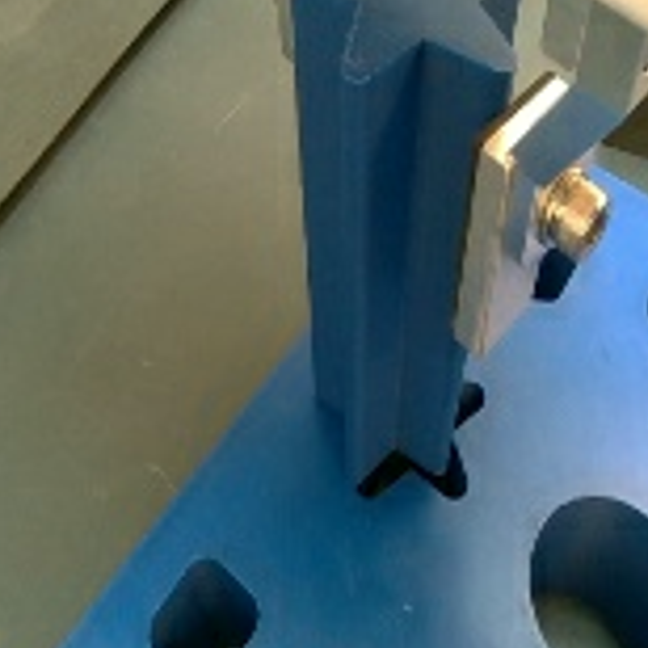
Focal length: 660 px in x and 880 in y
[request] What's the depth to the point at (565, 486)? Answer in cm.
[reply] about 18.1 cm
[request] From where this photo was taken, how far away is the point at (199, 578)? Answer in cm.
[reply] about 18.0 cm
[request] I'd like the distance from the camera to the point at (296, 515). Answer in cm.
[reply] about 18.1 cm
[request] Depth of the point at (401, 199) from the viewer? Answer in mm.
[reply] about 128 mm
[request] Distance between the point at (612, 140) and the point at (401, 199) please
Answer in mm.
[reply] about 249 mm
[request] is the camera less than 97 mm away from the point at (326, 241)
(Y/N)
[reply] N
